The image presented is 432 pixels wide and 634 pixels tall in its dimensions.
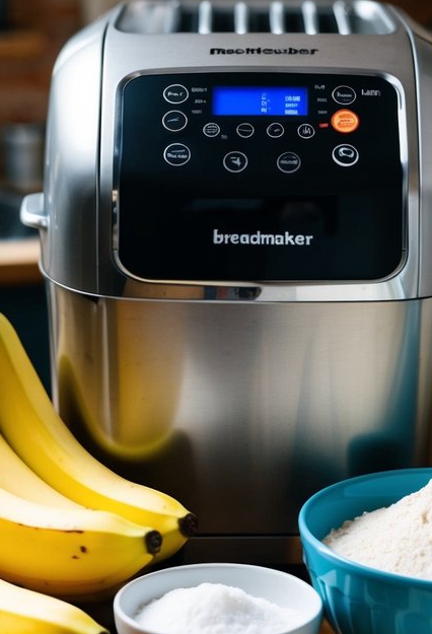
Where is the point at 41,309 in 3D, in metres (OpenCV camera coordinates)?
(-0.27, -0.01, 1.92)

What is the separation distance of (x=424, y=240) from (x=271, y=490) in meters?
0.22

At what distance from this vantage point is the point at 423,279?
90 centimetres

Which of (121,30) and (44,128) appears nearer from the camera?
(121,30)

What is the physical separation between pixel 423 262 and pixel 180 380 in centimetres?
20

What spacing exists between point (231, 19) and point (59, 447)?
0.43 meters

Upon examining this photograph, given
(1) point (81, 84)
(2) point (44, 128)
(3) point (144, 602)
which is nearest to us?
(3) point (144, 602)

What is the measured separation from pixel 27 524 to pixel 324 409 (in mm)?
236

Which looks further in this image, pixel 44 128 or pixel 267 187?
pixel 44 128

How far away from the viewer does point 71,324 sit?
938 millimetres

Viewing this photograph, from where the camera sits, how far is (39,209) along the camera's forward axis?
0.99 metres

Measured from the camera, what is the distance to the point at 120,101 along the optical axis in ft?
3.02

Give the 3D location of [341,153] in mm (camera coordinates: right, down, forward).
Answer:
(93, -121, 912)

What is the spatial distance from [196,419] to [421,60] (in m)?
0.32

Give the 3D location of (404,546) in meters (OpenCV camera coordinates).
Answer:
(0.12, 0.14, 0.76)

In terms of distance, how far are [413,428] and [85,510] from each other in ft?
0.85

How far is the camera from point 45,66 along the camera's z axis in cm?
260

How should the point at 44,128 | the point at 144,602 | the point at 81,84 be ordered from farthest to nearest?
the point at 44,128, the point at 81,84, the point at 144,602

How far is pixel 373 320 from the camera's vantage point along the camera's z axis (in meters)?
0.90

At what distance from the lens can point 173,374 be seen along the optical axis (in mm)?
912

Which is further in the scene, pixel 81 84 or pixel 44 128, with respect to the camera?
pixel 44 128

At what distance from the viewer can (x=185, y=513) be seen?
83 cm

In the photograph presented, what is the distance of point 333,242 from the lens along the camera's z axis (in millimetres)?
902
